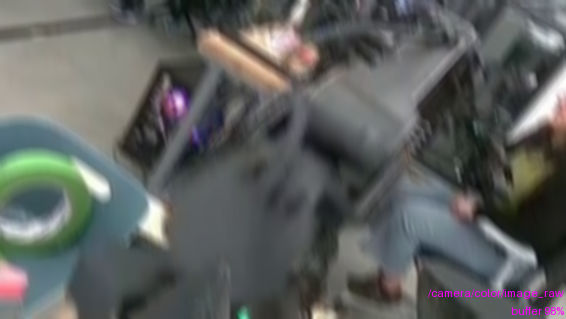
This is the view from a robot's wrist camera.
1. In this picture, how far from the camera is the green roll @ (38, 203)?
0.63 metres
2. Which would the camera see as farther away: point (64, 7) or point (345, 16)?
point (64, 7)
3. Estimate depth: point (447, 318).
0.09 metres
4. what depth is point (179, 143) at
2.01 metres
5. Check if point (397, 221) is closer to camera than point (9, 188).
no
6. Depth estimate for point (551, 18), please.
3.78 metres
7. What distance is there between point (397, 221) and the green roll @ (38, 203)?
1.57 metres
